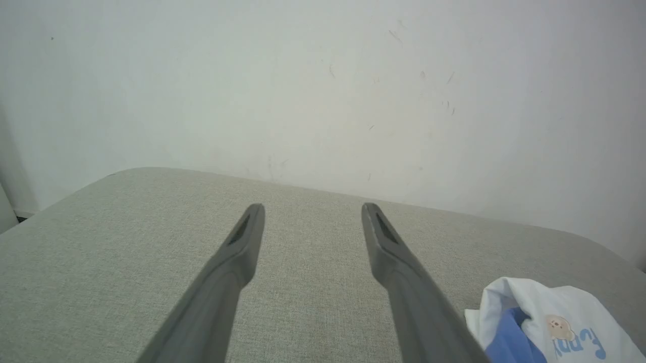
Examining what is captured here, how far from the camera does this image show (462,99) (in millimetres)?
560

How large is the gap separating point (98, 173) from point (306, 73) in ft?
1.98

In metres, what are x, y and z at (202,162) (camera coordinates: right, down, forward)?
(-0.307, -0.033, 0.641)

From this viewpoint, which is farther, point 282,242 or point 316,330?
point 282,242

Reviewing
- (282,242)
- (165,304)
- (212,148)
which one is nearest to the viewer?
(165,304)

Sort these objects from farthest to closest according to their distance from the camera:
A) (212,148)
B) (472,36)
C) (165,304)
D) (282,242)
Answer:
(212,148) > (472,36) > (282,242) > (165,304)

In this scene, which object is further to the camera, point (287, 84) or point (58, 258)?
point (287, 84)

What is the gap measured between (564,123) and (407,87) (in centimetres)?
40.7

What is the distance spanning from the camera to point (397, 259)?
0.07m

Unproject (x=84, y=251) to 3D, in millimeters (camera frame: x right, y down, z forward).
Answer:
(-262, 85, 266)

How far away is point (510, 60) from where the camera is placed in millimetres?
518

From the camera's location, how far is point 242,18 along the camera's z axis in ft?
1.60

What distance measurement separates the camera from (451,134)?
0.60 metres

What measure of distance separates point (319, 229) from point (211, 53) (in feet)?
1.42

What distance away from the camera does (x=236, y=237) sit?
84 mm

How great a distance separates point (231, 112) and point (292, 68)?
0.577ft

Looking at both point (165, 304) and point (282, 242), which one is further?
point (282, 242)

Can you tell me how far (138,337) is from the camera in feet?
0.64

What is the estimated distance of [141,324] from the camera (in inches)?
8.05

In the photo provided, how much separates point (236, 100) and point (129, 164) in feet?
1.12

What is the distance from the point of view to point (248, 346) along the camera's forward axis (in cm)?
20.3

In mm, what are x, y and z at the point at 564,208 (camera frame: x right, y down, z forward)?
(710, 98, 695)

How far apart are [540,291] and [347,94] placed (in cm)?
46.8
